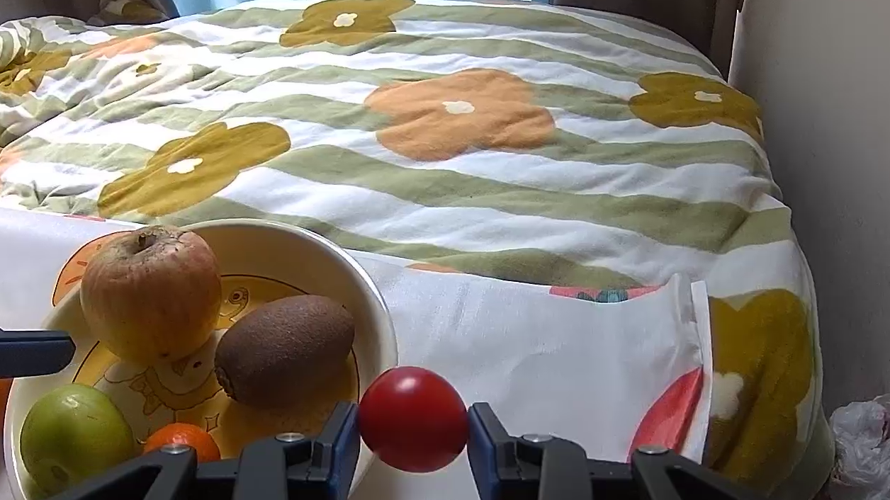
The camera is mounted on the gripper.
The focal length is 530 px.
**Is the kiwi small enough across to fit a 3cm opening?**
No

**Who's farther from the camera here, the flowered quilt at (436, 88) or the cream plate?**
flowered quilt

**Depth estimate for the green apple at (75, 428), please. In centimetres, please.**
17.6

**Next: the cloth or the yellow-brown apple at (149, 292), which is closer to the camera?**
yellow-brown apple

